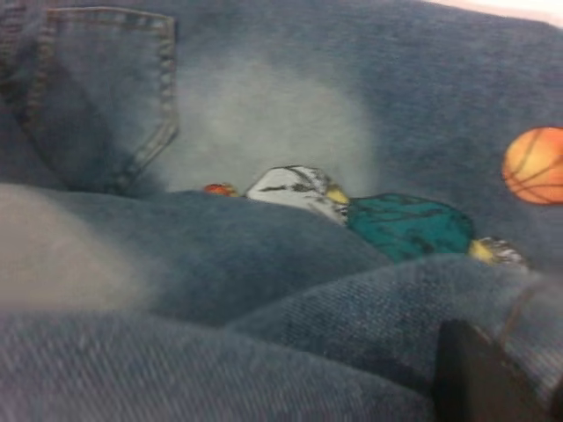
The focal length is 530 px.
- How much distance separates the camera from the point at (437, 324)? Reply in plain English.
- From the viewpoint of this photo, the point at (437, 324) is 10.9 cm away.
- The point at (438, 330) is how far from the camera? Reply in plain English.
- Seen from the camera, the point at (438, 330) lies at a depth of 11.0 cm.
